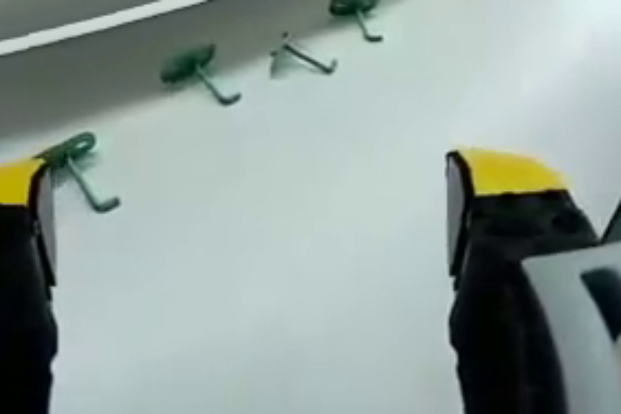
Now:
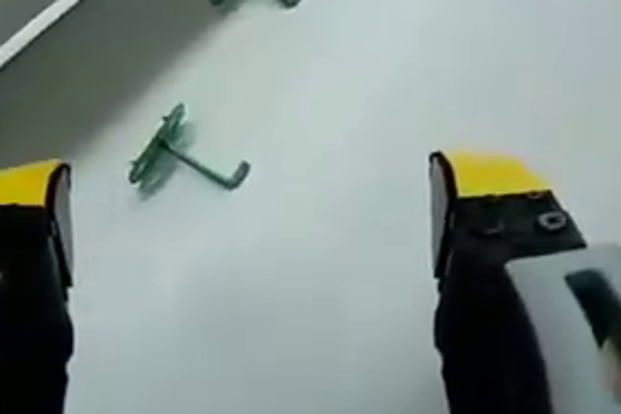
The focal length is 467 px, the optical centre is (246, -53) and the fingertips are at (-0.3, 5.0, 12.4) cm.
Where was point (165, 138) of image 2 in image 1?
[69, 154]
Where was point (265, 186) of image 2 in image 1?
[126, 222]
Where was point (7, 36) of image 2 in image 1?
[0, 38]
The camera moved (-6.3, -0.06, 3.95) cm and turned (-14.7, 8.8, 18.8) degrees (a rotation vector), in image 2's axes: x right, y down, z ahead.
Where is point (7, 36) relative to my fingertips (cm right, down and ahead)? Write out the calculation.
Match in image 1: (0, 38)
Lens distortion: significant, but it mostly cancels in the depth
Corrected for the turn = (0, 38) rotated by (14.7, -8.8, -18.8) degrees = (-60, 12)
Parallax in x = -60 − 7 = -67 px
Pixels from centre = -60 − 246 = -306 px
Depth = (focal length × move right − pixels from centre × move ahead) ÷ parallax = (467 × (-6.3) − (-306) × 3.95) ÷ (-67) = (-2942.1 − (-1208.7)) ÷ (-67) = -1733.4 ÷ (-67) = 25.9 cm
Right of the camera ≈ -14.9 cm
Down from the camera ≈ 5.5 cm
Offset = (right, down, depth) − fingertips = (-14.9, 5.5, 25.9) − (-0.3, 5.0, 12.4) = (-14.6, 0.5, 13.5) cm
If I closed now, would that point be between the fingertips? no
